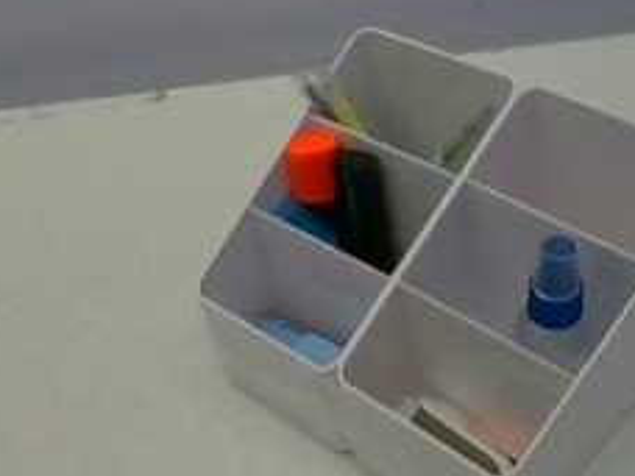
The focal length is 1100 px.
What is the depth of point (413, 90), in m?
0.543
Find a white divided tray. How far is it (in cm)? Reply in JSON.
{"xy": [555, 168], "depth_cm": 50.0}
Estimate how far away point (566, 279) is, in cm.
43.7
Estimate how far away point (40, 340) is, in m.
0.654
